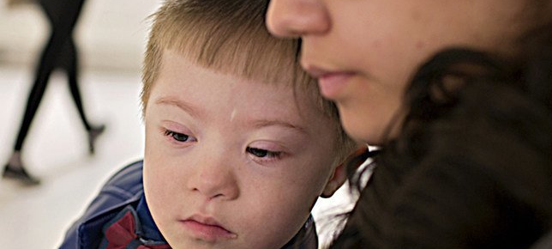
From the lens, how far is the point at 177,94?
0.95 m

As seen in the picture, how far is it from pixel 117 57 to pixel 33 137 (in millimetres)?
2457

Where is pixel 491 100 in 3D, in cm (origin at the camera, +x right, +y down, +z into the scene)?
(13, -1, 57)

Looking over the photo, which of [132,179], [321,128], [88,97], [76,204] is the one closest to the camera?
[321,128]

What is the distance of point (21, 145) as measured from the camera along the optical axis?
3642mm

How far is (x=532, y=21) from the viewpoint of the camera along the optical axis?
1.97ft

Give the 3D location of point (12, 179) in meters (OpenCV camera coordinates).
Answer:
(-1.03, 0.22, 3.64)

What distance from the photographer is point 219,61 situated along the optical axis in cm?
94

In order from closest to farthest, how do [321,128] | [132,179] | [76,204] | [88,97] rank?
[321,128]
[132,179]
[76,204]
[88,97]

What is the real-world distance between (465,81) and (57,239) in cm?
252

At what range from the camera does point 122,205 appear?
1111mm

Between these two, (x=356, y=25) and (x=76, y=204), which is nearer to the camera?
(x=356, y=25)

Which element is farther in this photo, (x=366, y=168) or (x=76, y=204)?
(x=76, y=204)

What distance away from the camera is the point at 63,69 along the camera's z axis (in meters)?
4.11

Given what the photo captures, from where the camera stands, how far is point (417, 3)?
23.6 inches

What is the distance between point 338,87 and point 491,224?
15cm

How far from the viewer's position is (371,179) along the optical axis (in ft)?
2.26

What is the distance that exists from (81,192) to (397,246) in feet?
9.95

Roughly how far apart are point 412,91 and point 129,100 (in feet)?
16.6

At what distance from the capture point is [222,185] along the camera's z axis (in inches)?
35.8

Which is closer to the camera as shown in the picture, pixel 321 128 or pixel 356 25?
pixel 356 25

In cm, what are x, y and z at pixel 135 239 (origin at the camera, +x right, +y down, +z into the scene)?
(-16, 13, 105)

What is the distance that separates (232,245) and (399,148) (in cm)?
35
